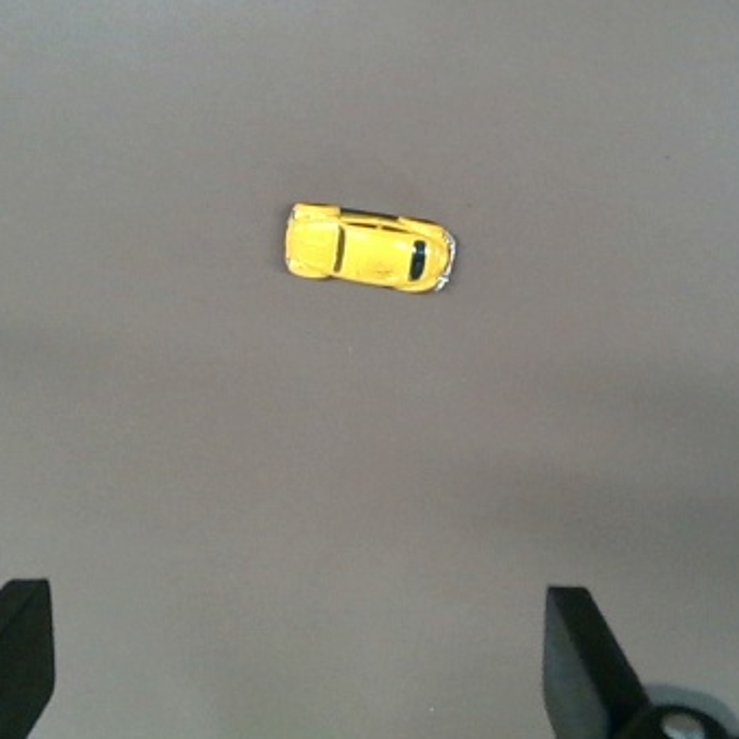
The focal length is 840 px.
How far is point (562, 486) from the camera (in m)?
0.583
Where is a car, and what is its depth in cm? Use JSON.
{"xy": [371, 248], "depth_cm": 52.2}
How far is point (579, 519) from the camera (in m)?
0.587
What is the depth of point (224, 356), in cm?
58.2
